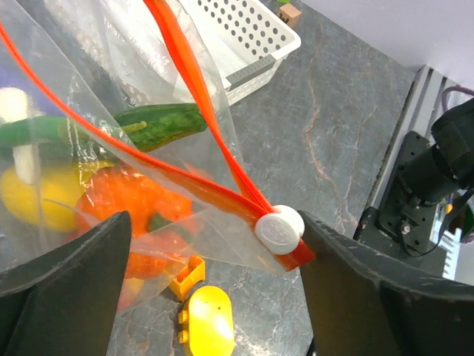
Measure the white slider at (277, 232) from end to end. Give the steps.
Real size ≈ 1.6 cm
Endpoints: (265, 246), (297, 213)
Size in the image = √((297 - 265)² + (246 - 213)²) = 46 px
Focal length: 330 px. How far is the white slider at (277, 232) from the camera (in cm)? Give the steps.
Depth = focal length × real size / size in the image = 330 × 1.6 / 46 = 11.5 cm
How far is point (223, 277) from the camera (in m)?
0.34
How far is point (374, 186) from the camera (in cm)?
45.4
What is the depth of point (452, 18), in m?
0.56
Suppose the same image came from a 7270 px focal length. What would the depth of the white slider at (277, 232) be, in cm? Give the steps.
Depth = focal length × real size / size in the image = 7270 × 1.6 / 46 = 252.9 cm
